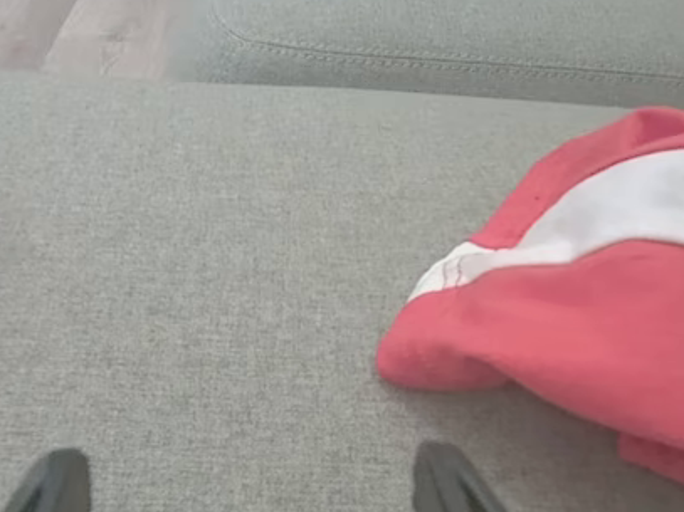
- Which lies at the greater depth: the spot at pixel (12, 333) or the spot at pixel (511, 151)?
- the spot at pixel (511, 151)
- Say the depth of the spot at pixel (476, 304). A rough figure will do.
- about 21 centimeters
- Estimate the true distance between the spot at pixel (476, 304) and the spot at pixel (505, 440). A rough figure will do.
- about 3 centimeters
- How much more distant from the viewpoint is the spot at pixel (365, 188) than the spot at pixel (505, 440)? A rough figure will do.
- about 10 centimeters
